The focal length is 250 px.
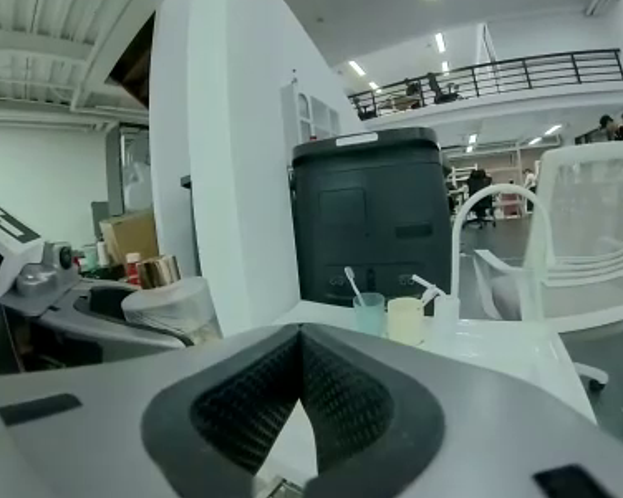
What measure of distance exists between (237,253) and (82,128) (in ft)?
13.73

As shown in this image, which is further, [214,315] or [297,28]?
[297,28]

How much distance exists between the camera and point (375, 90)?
5.18m

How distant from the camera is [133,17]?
1.08 metres

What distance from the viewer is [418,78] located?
4638 mm

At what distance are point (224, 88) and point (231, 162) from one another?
0.693 ft

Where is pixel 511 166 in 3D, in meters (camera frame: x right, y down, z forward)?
(4.470, -1.670, 4.484)

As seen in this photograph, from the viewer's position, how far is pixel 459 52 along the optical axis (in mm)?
4102

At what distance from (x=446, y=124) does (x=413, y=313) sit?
5.69m

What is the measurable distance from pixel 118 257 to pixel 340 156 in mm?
1406

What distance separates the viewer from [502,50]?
3497mm

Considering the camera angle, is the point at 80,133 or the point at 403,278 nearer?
the point at 403,278

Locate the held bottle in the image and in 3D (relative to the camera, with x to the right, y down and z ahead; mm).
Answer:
(166,305), at (-94, 40, 152)

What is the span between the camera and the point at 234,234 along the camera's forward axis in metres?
0.64

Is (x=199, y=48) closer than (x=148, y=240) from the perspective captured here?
Yes

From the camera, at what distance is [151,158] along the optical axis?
129.2 cm

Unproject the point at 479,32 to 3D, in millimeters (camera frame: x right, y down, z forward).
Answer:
(3841, -4634, 3625)

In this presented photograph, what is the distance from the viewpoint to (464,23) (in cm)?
353.7
